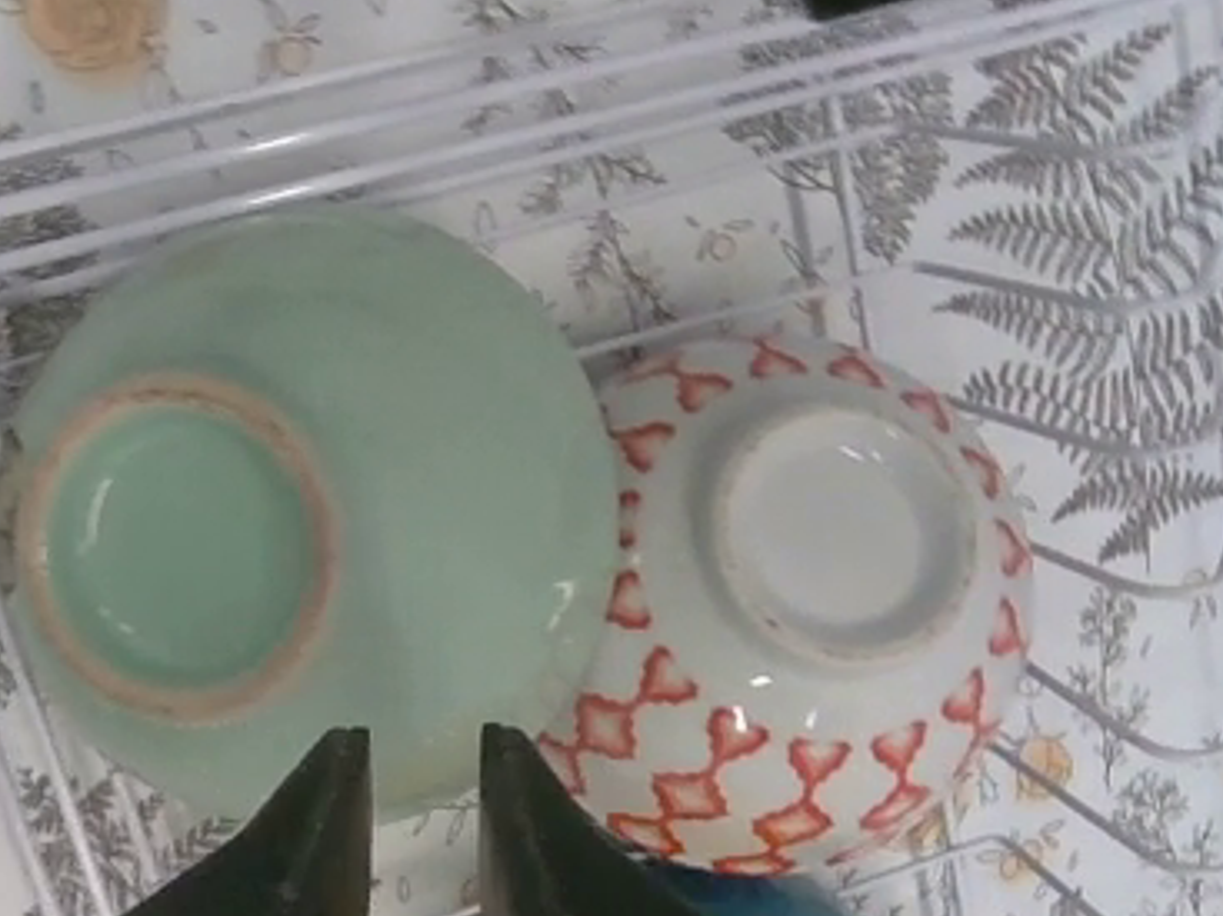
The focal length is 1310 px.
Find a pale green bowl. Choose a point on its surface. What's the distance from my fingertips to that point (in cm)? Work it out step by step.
Where the fingertips would meet: at (422, 756), depth ≈ 14.9 cm
Pale green bowl: at (318, 497), depth ≈ 18.9 cm
Ahead = object depth - fingertip depth = 18.9 - 14.9 = 4.0 cm
Right of the fingertips ≈ -1.5 cm
Down from the fingertips ≈ -3.2 cm
Distance = √(ahead² + right² + down²) = √(4.0² + (-1.5)² + (-3.2)²) = 5.3 cm
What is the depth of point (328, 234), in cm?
22.4
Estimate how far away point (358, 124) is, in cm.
29.0
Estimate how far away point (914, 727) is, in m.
0.24
